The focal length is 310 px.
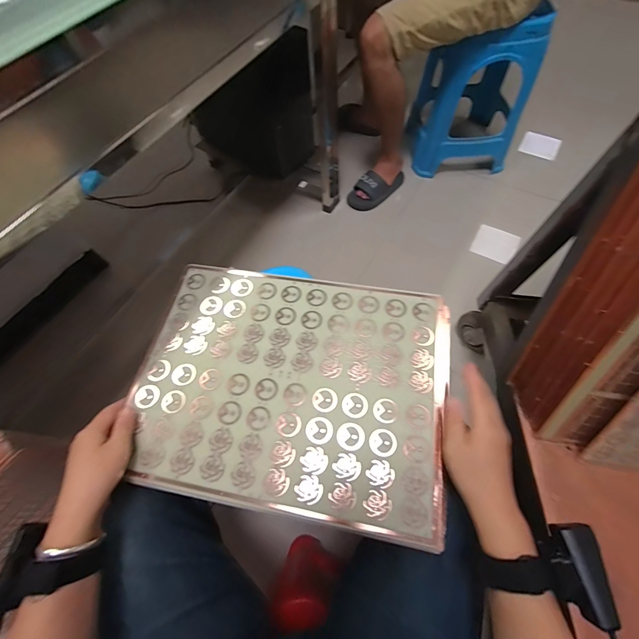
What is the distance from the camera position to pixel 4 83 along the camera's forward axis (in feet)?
1.056

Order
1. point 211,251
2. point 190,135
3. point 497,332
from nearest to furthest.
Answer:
point 497,332 < point 211,251 < point 190,135

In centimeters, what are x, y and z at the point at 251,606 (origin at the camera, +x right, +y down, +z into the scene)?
(-9.4, 39.6, 42.5)

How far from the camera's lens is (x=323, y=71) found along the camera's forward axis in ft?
2.686

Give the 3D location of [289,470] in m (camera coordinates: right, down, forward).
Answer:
(-0.036, 0.177, 0.363)

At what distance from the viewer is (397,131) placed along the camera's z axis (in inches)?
39.66

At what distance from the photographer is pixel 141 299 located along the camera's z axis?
960mm

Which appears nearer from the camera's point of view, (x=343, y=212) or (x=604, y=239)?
(x=604, y=239)

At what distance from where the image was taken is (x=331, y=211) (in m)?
1.181

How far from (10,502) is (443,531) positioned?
610mm

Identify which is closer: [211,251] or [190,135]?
[211,251]

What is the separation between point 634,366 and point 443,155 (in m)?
0.988

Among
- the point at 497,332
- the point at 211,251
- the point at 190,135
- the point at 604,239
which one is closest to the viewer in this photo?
the point at 604,239

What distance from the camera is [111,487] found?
0.337 m

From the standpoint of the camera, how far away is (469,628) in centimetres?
35.0

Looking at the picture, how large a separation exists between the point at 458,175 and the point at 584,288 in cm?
96.3

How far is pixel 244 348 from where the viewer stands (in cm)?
43.6

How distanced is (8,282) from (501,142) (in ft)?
5.341

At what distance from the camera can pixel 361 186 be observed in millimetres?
1151

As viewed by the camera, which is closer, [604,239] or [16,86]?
[16,86]

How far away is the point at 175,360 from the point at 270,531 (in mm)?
557

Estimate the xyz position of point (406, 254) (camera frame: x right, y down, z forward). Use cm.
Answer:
(30.9, -23.0, 109.7)

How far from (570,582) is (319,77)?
106.8cm
